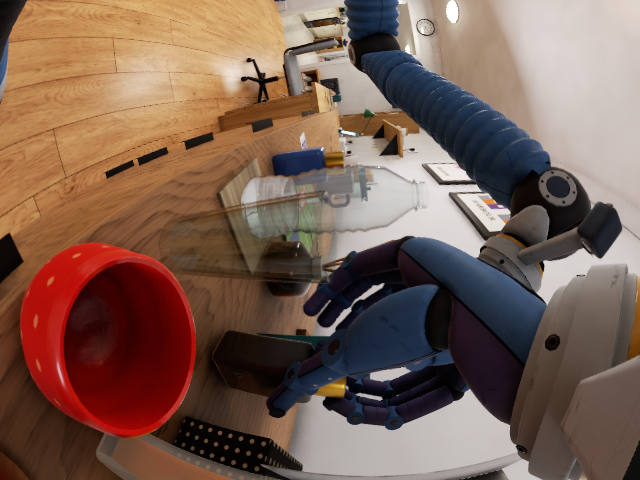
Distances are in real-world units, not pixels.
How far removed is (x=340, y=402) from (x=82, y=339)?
6.86 inches

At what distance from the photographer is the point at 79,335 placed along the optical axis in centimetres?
7.2

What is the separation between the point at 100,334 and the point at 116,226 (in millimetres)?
57

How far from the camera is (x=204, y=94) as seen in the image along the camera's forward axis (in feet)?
4.60

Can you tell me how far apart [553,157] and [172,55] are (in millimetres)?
2581

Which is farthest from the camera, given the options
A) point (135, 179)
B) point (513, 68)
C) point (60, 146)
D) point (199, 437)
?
point (513, 68)

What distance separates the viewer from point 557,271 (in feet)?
1.71

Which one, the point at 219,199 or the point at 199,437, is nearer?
the point at 199,437

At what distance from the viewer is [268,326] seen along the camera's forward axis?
0.30 meters

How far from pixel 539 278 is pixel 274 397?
207 millimetres

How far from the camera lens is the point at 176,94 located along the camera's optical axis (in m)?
1.13

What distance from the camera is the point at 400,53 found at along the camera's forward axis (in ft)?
1.14

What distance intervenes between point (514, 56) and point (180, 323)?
2591 millimetres

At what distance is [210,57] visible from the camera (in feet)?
4.61

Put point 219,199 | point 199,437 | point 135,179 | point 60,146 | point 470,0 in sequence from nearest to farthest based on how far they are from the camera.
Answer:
point 199,437 < point 219,199 < point 135,179 < point 60,146 < point 470,0

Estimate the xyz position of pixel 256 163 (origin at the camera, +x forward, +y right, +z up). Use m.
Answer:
(0.282, -0.074, 0.090)

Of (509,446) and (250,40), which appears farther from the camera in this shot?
(250,40)

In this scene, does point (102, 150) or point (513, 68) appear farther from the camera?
point (513, 68)

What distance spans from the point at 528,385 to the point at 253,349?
6.88 inches

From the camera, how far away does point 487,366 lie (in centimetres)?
5.2

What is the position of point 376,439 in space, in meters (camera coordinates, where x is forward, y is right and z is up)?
(0.311, 0.090, -0.319)

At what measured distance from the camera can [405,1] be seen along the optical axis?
254.1cm

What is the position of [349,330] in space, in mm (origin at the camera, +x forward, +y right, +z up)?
(106, 13, -40)
